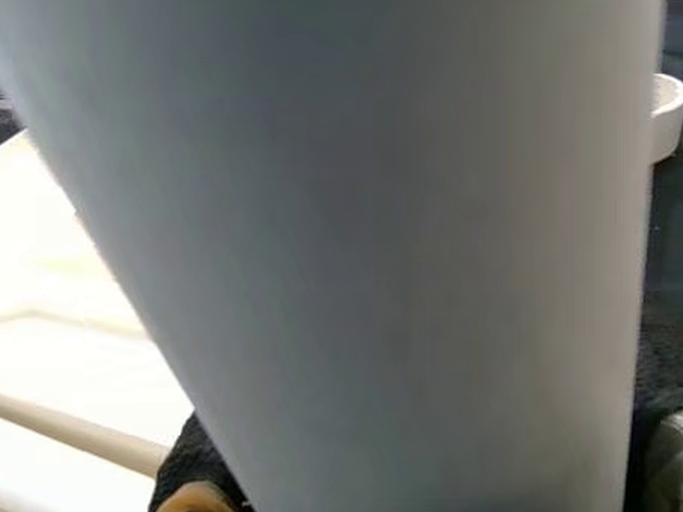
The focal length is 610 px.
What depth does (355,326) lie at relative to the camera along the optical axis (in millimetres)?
51

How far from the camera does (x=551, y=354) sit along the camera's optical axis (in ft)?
0.185

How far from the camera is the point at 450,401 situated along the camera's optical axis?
0.184 feet

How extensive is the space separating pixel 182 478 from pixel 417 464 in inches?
1.17

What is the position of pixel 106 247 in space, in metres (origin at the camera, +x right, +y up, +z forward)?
(-0.021, 0.001, 0.056)

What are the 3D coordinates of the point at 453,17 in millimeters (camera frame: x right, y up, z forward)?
(7, 15, 39)

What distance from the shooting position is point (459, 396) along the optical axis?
0.183ft

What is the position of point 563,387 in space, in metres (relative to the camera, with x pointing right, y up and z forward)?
(0.022, -0.013, 0.059)

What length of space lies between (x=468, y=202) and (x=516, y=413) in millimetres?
24

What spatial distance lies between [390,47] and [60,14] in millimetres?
22

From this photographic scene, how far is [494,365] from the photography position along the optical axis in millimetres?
55

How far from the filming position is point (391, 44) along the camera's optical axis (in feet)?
0.130

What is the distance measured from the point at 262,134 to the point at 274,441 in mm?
34

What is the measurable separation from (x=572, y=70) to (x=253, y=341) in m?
0.034

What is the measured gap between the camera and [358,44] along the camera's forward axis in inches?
1.54

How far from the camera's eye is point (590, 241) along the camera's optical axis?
0.172 ft

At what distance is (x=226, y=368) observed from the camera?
57 millimetres
